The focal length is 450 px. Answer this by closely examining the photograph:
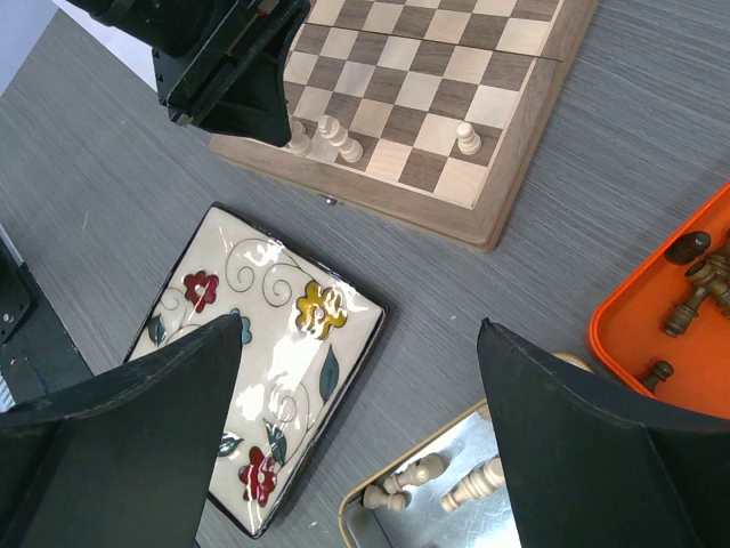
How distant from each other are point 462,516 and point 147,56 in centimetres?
58.6

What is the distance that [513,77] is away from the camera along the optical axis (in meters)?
0.324

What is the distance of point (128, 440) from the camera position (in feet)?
0.260

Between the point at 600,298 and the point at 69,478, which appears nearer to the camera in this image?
the point at 69,478

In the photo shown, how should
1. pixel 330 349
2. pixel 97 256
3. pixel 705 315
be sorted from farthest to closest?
pixel 97 256 > pixel 330 349 > pixel 705 315

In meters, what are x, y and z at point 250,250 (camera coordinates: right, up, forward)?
(-0.104, 0.020, 0.400)

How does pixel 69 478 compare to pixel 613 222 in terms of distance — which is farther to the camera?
pixel 613 222

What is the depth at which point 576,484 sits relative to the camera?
0.265 ft

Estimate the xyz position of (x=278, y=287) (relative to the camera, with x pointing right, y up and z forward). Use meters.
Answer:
(-0.075, -0.012, 0.384)

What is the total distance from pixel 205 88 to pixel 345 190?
0.141 meters

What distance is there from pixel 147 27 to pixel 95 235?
1.218ft

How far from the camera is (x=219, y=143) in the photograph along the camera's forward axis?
16.82 inches

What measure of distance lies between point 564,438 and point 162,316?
0.408 meters

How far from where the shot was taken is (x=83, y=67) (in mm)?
583

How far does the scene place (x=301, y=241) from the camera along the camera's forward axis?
39.9cm

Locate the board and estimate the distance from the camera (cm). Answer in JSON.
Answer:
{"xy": [434, 69], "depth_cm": 35.1}

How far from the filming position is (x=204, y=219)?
419 mm

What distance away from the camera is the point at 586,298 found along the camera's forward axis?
11.85 inches

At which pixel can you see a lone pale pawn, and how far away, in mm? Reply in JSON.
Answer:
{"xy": [468, 137], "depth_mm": 308}
